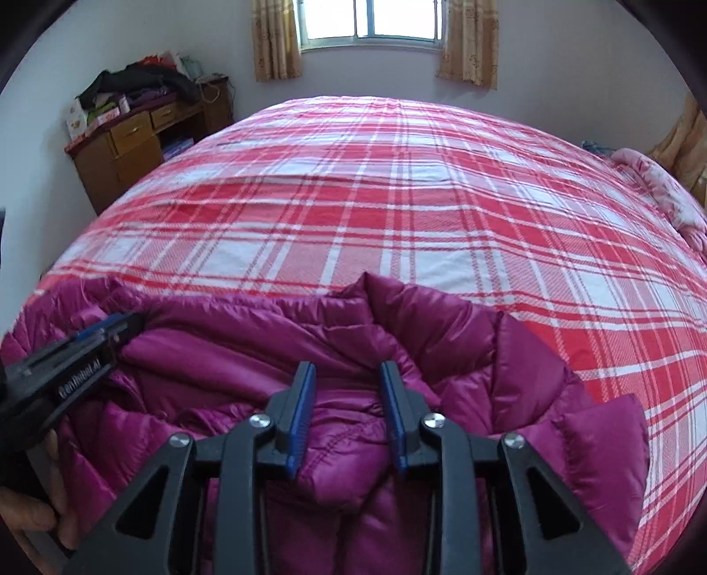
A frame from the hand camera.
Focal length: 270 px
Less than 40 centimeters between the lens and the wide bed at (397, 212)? yep
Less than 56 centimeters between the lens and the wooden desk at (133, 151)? nope
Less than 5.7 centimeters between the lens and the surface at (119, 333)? nope
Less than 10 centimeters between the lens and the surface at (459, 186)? nope
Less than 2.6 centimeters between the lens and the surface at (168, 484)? nope
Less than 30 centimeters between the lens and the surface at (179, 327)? yep
